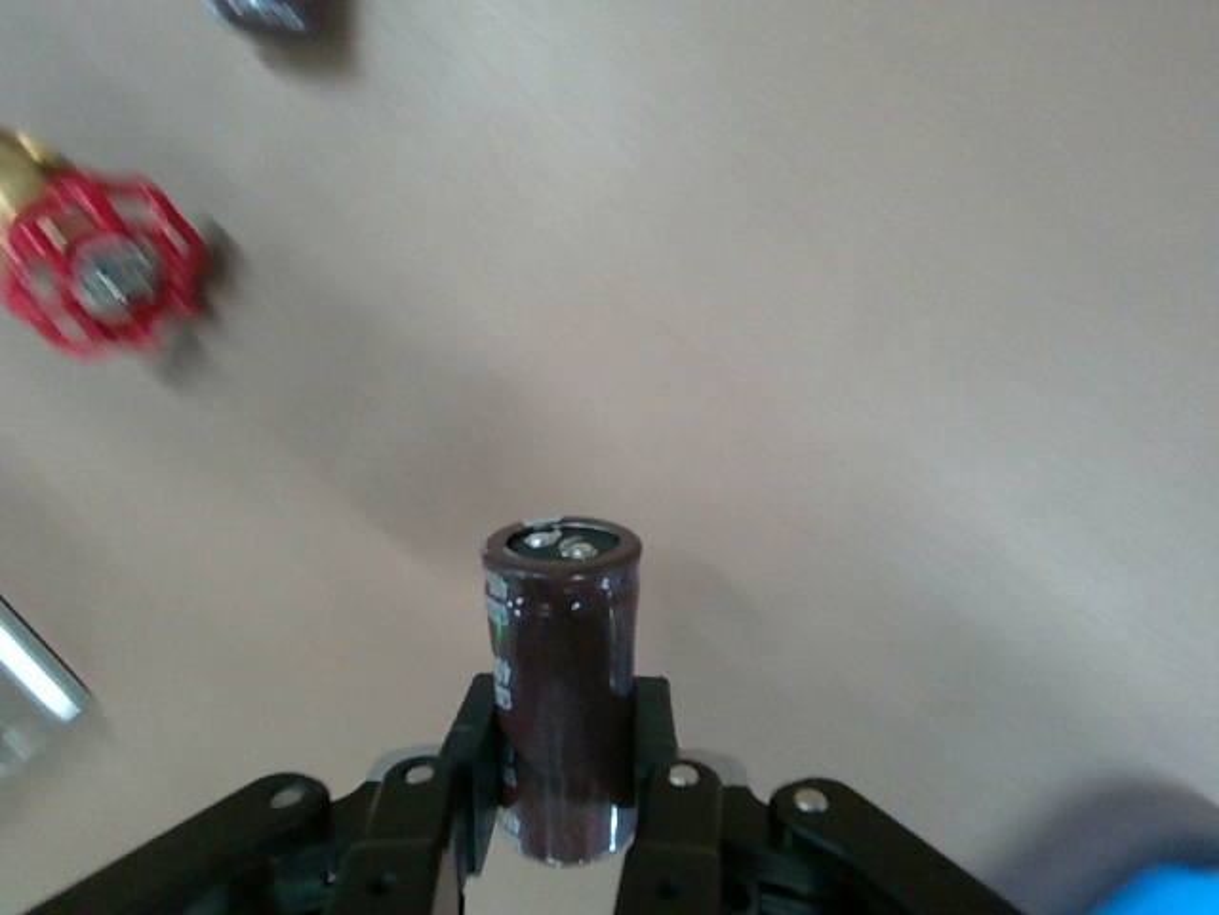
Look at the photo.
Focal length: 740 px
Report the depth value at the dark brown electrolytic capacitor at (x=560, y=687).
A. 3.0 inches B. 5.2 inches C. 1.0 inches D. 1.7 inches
B
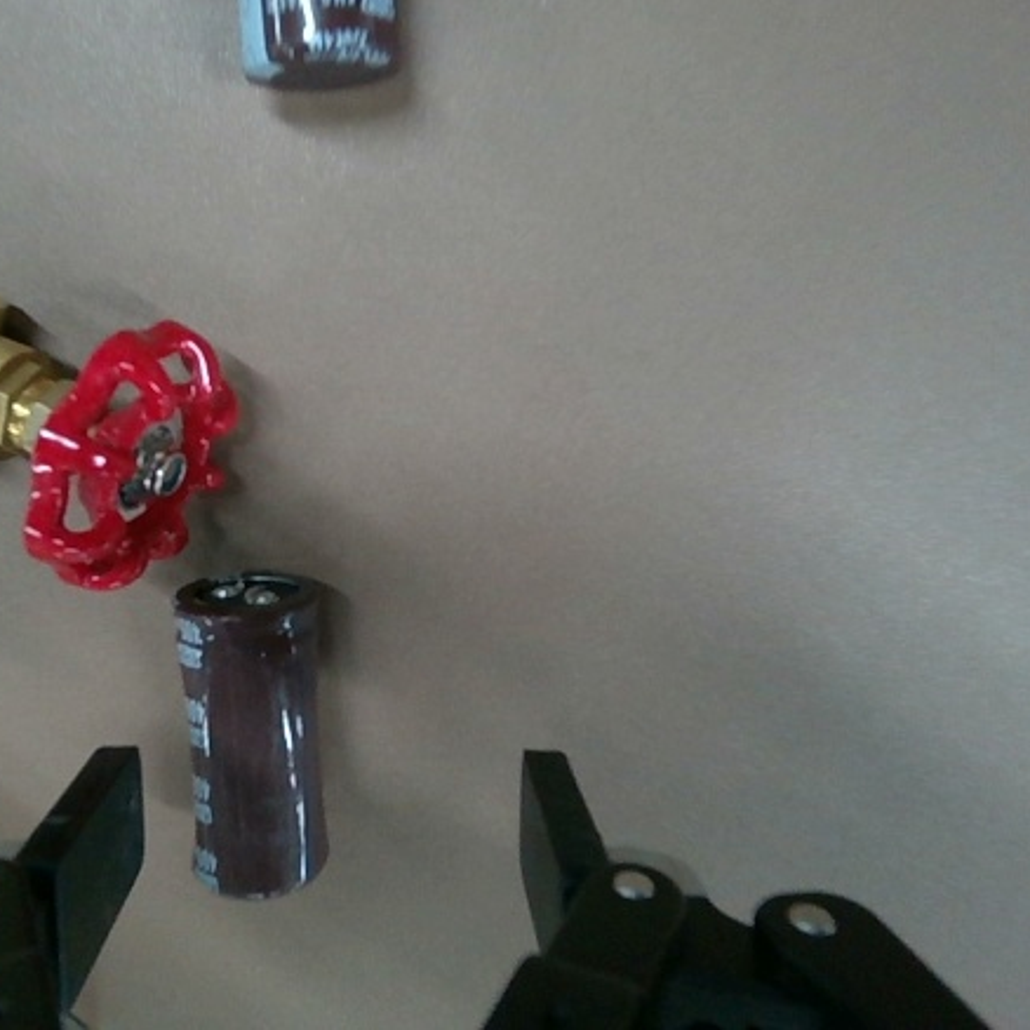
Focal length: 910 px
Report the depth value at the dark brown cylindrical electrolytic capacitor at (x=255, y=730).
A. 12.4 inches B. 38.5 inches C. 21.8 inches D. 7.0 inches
D
